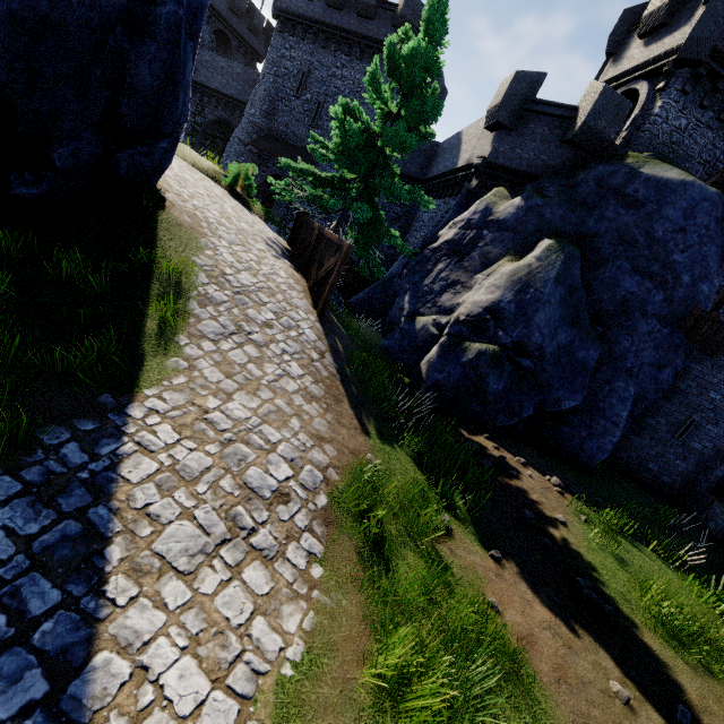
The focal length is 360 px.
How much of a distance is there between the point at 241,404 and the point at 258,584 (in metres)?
2.59

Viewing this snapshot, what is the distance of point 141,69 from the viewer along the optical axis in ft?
18.2

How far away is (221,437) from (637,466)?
1438cm

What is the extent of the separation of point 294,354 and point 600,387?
9.78 m

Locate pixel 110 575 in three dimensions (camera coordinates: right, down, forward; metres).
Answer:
(-2.17, 1.84, 3.12)

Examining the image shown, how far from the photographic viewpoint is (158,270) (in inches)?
276

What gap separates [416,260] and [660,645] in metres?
12.2

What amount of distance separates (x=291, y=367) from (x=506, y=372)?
21.9 feet

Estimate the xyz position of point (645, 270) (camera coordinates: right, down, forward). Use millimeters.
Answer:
(9192, -2954, 11742)

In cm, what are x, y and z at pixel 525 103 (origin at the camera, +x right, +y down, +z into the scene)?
(659, -1042, 1459)

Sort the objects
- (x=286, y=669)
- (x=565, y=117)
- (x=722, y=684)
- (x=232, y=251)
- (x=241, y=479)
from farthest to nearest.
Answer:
(x=565, y=117), (x=232, y=251), (x=722, y=684), (x=241, y=479), (x=286, y=669)

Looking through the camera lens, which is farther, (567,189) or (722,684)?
(567,189)

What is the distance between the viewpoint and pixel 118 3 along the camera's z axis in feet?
16.1

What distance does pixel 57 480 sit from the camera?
361cm

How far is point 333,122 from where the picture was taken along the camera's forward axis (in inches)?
461

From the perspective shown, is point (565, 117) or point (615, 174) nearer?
point (615, 174)

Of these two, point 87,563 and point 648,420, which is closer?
point 87,563

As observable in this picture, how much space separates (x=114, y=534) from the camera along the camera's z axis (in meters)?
3.41

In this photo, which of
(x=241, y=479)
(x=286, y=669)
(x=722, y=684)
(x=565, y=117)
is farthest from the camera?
(x=565, y=117)

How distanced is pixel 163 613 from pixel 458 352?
971cm

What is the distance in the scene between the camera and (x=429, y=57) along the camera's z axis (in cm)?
1151

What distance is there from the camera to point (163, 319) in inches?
248

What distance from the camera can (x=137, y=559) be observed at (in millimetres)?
3314
